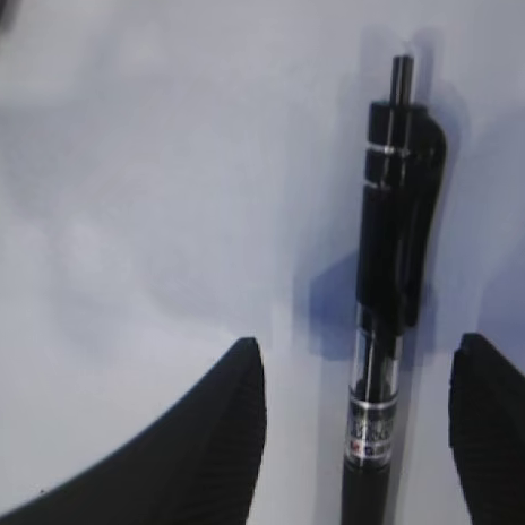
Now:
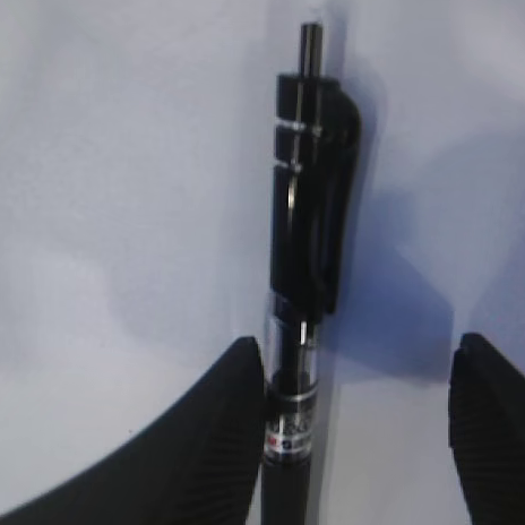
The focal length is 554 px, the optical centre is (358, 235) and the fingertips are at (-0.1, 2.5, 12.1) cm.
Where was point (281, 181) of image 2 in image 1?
[370, 200]
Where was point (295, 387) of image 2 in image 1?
[378, 396]
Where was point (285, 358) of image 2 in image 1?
[370, 367]
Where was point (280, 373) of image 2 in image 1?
[362, 382]
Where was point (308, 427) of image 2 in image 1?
[388, 434]
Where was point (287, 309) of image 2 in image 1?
[373, 321]
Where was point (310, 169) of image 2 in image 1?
[398, 189]
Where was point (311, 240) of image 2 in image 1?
[396, 256]
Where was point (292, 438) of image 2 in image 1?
[374, 445]
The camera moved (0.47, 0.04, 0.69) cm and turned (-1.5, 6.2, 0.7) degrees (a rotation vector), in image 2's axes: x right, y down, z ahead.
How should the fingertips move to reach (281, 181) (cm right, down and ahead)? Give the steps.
Match in image 1: (370, 200)
Lens distortion: small
Without the rotation = (370, 200) rotated by (1.5, -6.2, -0.7) degrees = (309, 185)
Disparity in x = 309 − 281 = 28 px
Pixels from centre = 309 − 358 = -49 px
Depth = (focal length × move right − pixels from centre × move ahead) / disparity = (554 × 0.47 − (-49) × 0.69) / 28 = (260.38 − (-33.81)) / 28 = 294.19 / 28 = 10.5 cm
Right of the camera = (x − centre x) × depth / focal length = (281 − 358) × 10.5 / 554 = -1.5 cm
Down from the camera = (y − centre y) × depth / focal length = (181 − 235) × 10.5 / 554 = -1.0 cm
From the fingertips = (right, down, depth) − fingertips = (-1.5, -1.0, 10.5) − (-0.1, 2.5, 12.1) = (-1.4, -3.5, -1.6) cm
Is that point where the fingertips would close? no
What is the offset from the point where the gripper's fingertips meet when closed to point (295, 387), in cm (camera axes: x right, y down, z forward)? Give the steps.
Match in image 1: (378, 396)
Lens distortion: small
Without the rotation = (378, 396) rotated by (1.5, -6.2, -0.7) degrees = (320, 381)
Disparity in x = 320 − 295 = 25 px
Pixels from centre = 320 − 358 = -38 px
Depth = (focal length × move right − pixels from centre × move ahead) / disparity = (554 × 0.47 − (-38) × 0.69) / 25 = (260.38 − (-26.22)) / 25 = 286.6 / 25 = 11.5 cm
Right of the camera = (x − centre x) × depth / focal length = (295 − 358) × 11.5 / 554 = -1.3 cm
Down from the camera = (y − centre y) × depth / focal length = (387 − 235) × 11.5 / 554 = 3.2 cm
From the fingertips = (right, down, depth) − fingertips = (-1.3, 3.2, 11.5) − (-0.1, 2.5, 12.1) = (-1.2, 0.7, -0.6) cm
Is that point where the fingertips would close? yes
